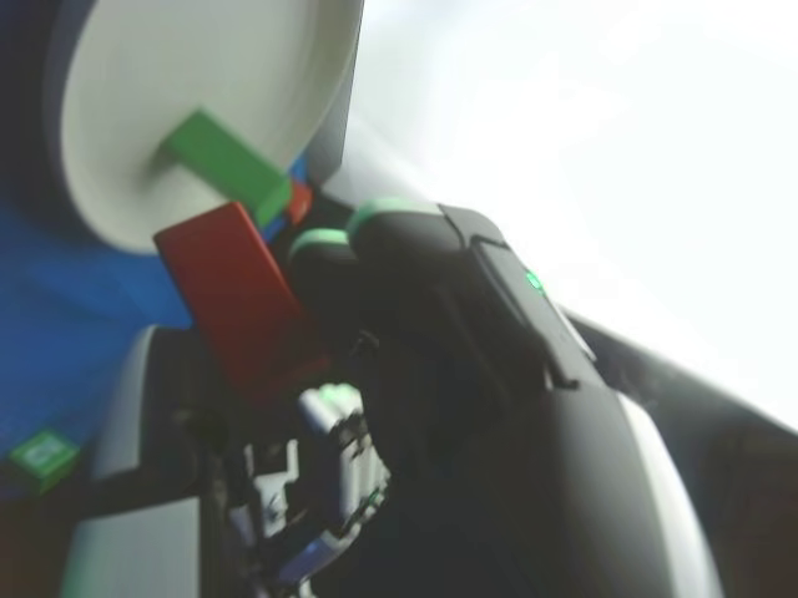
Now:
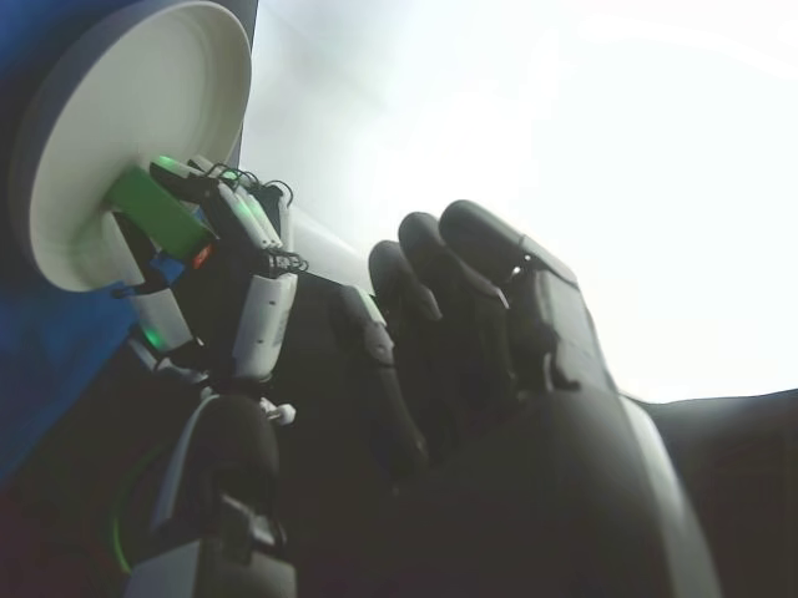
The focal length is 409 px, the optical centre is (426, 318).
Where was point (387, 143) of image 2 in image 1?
[519, 85]
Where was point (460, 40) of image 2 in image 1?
out of view
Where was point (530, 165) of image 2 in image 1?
[716, 125]
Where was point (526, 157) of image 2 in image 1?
[713, 114]
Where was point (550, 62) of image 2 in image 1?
out of view
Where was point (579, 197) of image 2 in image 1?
[778, 176]
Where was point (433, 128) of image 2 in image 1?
[585, 67]
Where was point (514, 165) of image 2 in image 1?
[692, 123]
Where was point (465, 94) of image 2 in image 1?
[643, 18]
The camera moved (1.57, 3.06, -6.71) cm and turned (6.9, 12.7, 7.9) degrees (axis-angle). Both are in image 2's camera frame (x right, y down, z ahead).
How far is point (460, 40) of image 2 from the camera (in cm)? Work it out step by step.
Same point in image 1: out of view, so can't triangulate
Depth ≈ 33.2 cm
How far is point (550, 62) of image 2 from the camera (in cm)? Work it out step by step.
Same point in image 1: out of view, so can't triangulate
Depth ≈ 33.7 cm
